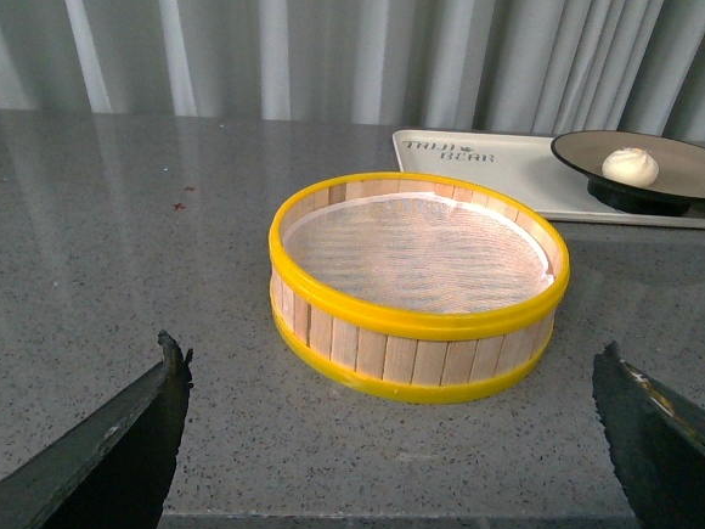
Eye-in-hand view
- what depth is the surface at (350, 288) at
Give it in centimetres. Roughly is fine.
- 35 cm
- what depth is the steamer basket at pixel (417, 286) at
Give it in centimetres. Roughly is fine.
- 37 cm
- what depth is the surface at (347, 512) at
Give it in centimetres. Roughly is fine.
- 24 cm
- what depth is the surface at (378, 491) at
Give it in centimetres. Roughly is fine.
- 25 cm
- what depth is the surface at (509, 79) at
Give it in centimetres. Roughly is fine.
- 77 cm
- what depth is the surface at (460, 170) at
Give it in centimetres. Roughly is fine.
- 67 cm
